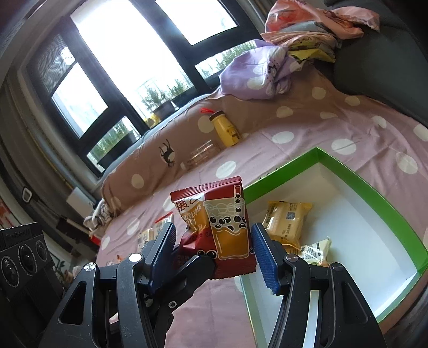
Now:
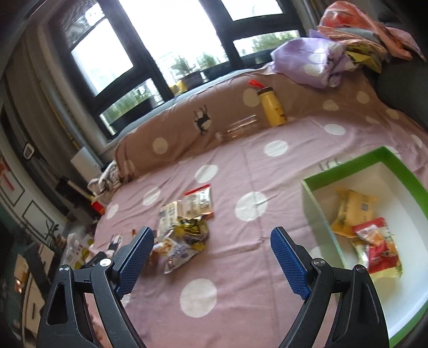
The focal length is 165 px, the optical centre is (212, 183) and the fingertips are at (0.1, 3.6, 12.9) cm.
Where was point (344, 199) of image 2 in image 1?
[269, 211]
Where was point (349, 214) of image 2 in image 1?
[271, 226]
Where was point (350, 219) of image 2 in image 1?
[271, 231]
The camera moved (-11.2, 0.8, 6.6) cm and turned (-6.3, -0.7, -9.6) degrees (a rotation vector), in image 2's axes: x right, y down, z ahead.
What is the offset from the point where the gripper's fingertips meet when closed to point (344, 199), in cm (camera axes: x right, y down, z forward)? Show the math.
Same point in image 1: (269, 211)
Lens distortion: too large to triangulate
Depth by eye ≈ 19.2 cm
Right of the camera ≈ 20.1 cm
Down from the camera ≈ 2.4 cm
From the fingertips = (right, down, depth) − fingertips = (20.1, 2.4, 19.2) − (0.1, 3.6, 12.9) = (20.0, -1.2, 6.3) cm
If I closed now, would that point be between the fingertips? no
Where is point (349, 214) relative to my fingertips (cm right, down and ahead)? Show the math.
Same point in image 1: (271, 226)
Lens distortion: too large to triangulate
Depth by eye ≈ 17.1 cm
Right of the camera ≈ 19.4 cm
Down from the camera ≈ 4.5 cm
From the fingertips = (right, down, depth) − fingertips = (19.4, 4.5, 17.1) − (0.1, 3.6, 12.9) = (19.3, 0.9, 4.2) cm
If I closed now, would that point be between the fingertips? no
